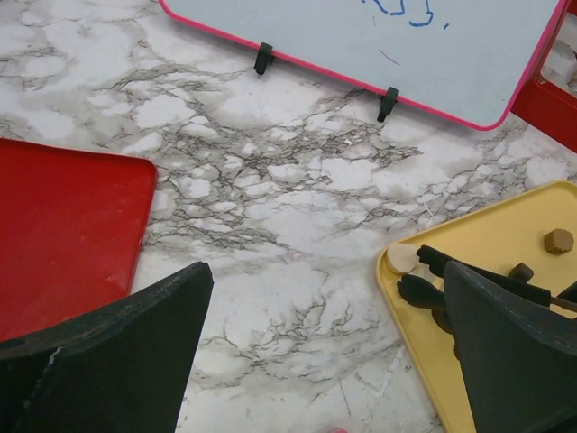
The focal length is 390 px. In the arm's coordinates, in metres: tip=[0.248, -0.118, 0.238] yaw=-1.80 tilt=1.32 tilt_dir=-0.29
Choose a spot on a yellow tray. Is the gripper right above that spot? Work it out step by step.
Yellow tray: at (491, 238)
Spot straight below the gripper: (279, 347)
Error right in the picture: about 0.229 m
Error up in the picture: about 0.122 m
Picture right, in the arm's axes = (cos(yaw), sin(yaw)) = (cos(-1.80), sin(-1.80)) = (-0.227, -0.974)
Picture up, in the arm's axes = (-sin(yaw), cos(yaw)) = (0.974, -0.227)
Move = error right * picture right + error up * picture up = 0.229 * (-0.227, -0.974) + 0.122 * (0.974, -0.227) = (0.067, -0.251) m
Goal = tip + move = (0.248, -0.118) + (0.067, -0.251) = (0.315, -0.369) m
Distance to move = sqrt(0.067^2 + (-0.251)^2) = 0.260 m
Lined up (within 0.02 m)? 0.260 >= 0.02, so no
